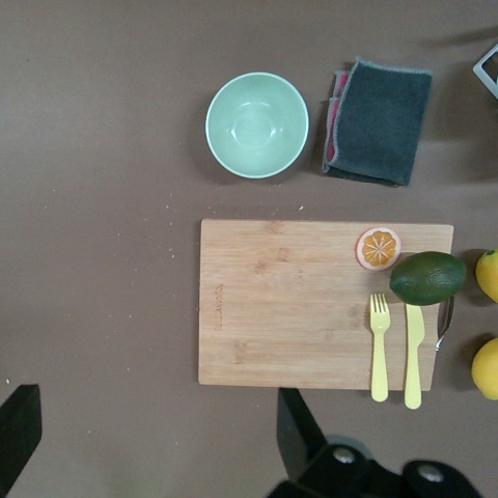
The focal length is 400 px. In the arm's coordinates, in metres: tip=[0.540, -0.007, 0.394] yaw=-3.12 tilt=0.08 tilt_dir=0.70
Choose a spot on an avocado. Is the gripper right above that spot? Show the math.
Avocado: at (426, 277)
Going straight down, the gripper lands at: (196, 246)
Error right in the picture ~ 0.275 m
Error up in the picture ~ -0.027 m
Picture right, in the arm's axes = (cos(yaw), sin(yaw)) = (cos(-3.12), sin(-3.12)) = (-1.000, -0.022)
Picture up, in the arm's axes = (-sin(yaw), cos(yaw)) = (0.022, -1.000)
Move = error right * picture right + error up * picture up = 0.275 * (-1.000, -0.022) + (-0.027) * (0.022, -1.000) = (-0.276, 0.021) m
Target = tip + move = (0.540, -0.007) + (-0.276, 0.021) = (0.264, 0.014) m
Distance to move = sqrt((-0.276)**2 + 0.021**2) = 0.277 m
Lined up (within 0.02 m)? 0.277 >= 0.02, so no
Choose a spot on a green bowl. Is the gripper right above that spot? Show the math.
Green bowl: at (256, 123)
Going straight down, the gripper lands at: (196, 246)
Error right in the picture ~ 0.076 m
Error up in the picture ~ 0.159 m
Picture right, in the arm's axes = (cos(yaw), sin(yaw)) = (cos(-3.12), sin(-3.12)) = (-1.000, -0.022)
Picture up, in the arm's axes = (-sin(yaw), cos(yaw)) = (0.022, -1.000)
Move = error right * picture right + error up * picture up = 0.076 * (-1.000, -0.022) + 0.159 * (0.022, -1.000) = (-0.073, -0.161) m
Target = tip + move = (0.540, -0.007) + (-0.073, -0.161) = (0.467, -0.168) m
Distance to move = sqrt((-0.073)**2 + (-0.161)**2) = 0.177 m
Lined up (within 0.02 m)? 0.177 >= 0.02, so no
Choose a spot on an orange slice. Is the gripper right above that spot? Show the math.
Orange slice: at (377, 249)
Going straight down, the gripper lands at: (196, 246)
Error right in the picture ~ 0.236 m
Error up in the picture ~ -0.001 m
Picture right, in the arm's axes = (cos(yaw), sin(yaw)) = (cos(-3.12), sin(-3.12)) = (-1.000, -0.022)
Picture up, in the arm's axes = (-sin(yaw), cos(yaw)) = (0.022, -1.000)
Move = error right * picture right + error up * picture up = 0.236 * (-1.000, -0.022) + (-0.001) * (0.022, -1.000) = (-0.236, -0.004) m
Target = tip + move = (0.540, -0.007) + (-0.236, -0.004) = (0.304, -0.011) m
Distance to move = sqrt((-0.236)**2 + (-0.004)**2) = 0.236 m
Lined up (within 0.02 m)? 0.236 >= 0.02, so no
